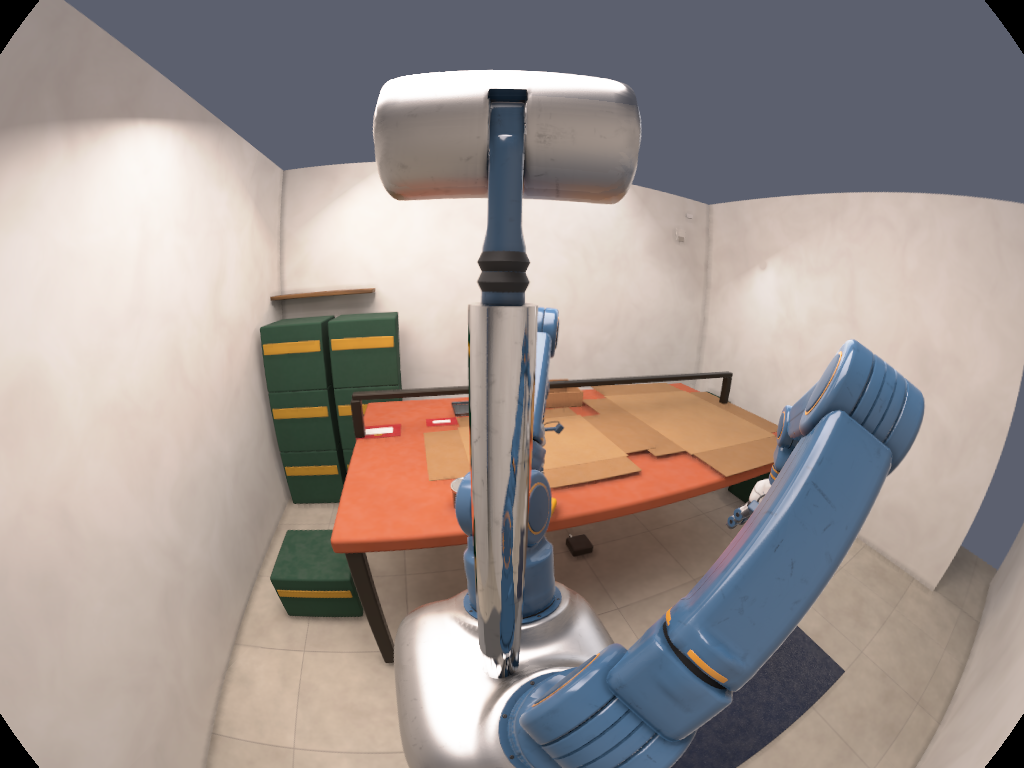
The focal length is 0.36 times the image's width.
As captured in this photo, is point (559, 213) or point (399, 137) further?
point (559, 213)

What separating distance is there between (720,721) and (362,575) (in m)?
1.485

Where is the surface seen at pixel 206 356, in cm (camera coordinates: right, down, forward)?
(-143.4, -12.9, 130.2)

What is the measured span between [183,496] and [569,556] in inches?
77.38

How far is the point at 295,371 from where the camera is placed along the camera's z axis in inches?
78.27

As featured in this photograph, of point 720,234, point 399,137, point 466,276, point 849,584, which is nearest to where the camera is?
point 399,137

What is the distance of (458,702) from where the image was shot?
333mm

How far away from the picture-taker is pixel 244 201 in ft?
5.064

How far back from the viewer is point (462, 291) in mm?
2696

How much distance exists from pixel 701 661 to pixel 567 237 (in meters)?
2.966

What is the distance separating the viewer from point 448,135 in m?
0.214

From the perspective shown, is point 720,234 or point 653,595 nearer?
point 653,595

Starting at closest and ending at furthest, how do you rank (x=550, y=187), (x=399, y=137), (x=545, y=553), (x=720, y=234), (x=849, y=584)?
(x=399, y=137) < (x=550, y=187) < (x=545, y=553) < (x=849, y=584) < (x=720, y=234)

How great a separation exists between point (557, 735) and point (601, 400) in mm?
2098

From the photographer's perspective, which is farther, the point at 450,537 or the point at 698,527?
the point at 698,527

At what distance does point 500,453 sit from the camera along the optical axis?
27.3cm

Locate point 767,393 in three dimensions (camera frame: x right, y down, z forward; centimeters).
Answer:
(219.5, 8.2, 262.6)

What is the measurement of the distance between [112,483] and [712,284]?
4315 millimetres

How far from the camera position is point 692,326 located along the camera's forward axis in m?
3.346

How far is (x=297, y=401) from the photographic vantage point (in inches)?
80.29

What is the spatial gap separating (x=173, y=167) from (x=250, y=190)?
2.790 feet

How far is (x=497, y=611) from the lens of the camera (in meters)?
0.326

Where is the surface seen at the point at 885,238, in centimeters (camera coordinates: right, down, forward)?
(246.7, -96.1, 137.4)
